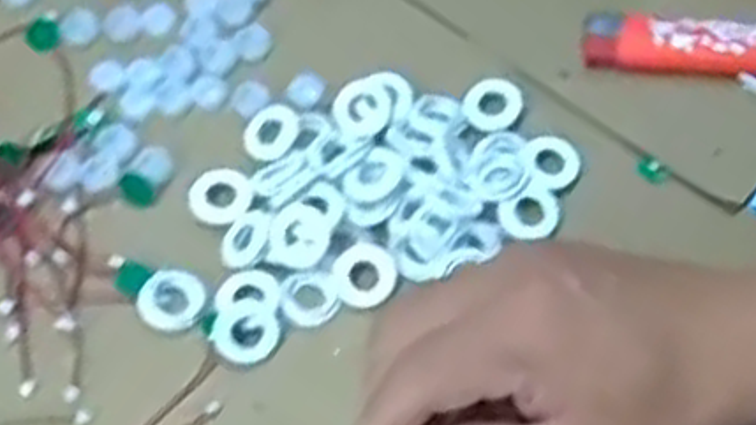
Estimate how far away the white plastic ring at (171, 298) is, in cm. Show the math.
Endpoints: (134, 301), (207, 301)
Actual size ≈ 2.7 cm
Size in pixels = 207 - 134 = 73 px
Focal length ≈ 1200 px
Distance = focal length * actual size / size in pixels = 1200 * 2.7 / 73 = 44.4 cm
